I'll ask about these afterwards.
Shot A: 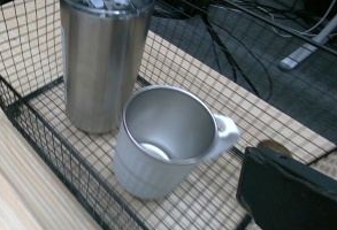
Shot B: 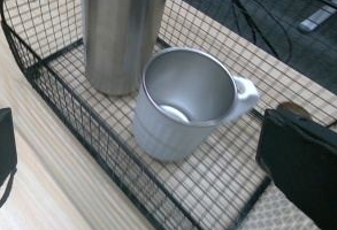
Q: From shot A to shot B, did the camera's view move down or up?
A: Down
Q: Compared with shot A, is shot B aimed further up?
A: No
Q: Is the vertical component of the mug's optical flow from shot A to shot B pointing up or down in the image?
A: Up
